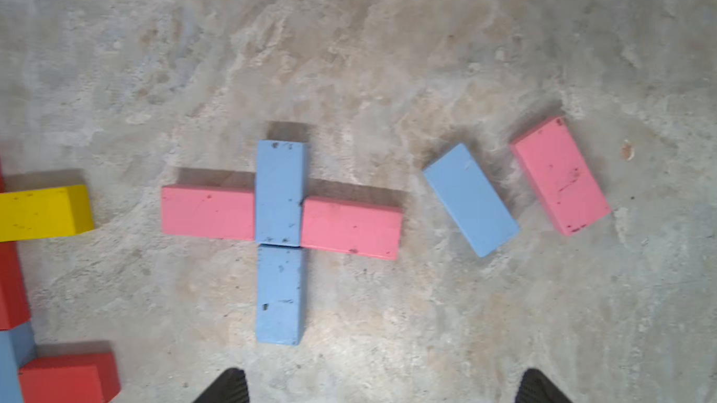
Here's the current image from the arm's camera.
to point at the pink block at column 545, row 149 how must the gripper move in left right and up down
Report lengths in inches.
Lining up the fingers on the pink block at column 545, row 149 means moving them 3.7 in to the right and 0.5 in up.

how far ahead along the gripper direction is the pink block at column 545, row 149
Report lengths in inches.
Looking down the gripper's axis, the fingertips are behind the pink block at column 545, row 149 by 5.0 in.

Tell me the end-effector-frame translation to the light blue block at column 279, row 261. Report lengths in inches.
Using the gripper's own axes, the move from the fingertips to the light blue block at column 279, row 261 is 2.5 in to the left, 2.1 in down and 4.5 in forward.

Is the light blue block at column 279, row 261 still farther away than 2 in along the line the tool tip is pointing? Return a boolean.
true

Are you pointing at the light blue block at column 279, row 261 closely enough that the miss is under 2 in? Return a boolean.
false

